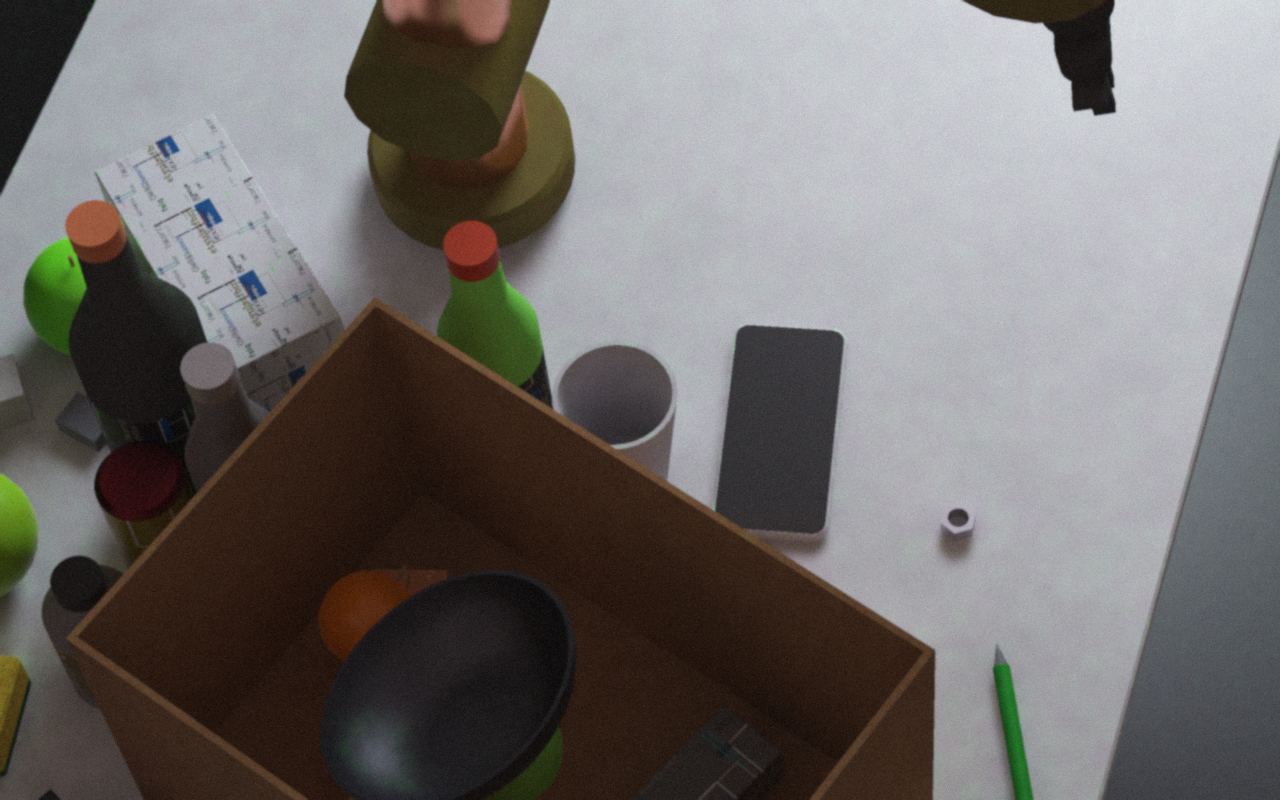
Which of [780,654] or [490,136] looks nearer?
[780,654]

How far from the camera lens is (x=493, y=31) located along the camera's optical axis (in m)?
2.02

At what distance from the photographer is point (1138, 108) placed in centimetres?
218.6

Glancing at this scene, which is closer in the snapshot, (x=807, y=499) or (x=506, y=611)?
(x=506, y=611)

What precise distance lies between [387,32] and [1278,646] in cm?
105.0

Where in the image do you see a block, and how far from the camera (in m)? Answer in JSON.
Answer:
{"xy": [81, 423], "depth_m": 2.104}

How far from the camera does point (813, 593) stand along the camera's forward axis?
1.79 m

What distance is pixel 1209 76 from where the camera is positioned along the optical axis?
219.4 centimetres

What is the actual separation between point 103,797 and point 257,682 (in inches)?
4.43

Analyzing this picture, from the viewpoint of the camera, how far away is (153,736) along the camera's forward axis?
1.84 metres

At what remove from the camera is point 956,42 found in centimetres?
222.2

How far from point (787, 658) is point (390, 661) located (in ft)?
0.73

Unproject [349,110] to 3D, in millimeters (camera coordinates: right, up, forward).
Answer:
(-192, 191, 2227)

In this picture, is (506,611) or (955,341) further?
(955,341)

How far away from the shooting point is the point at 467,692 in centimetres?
184.2

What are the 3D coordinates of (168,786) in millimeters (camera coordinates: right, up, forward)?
(-266, -218, 1908)

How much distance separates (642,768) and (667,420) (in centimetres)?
20.4

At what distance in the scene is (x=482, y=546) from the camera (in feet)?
6.73

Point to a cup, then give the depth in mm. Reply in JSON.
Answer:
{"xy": [621, 400], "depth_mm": 2055}
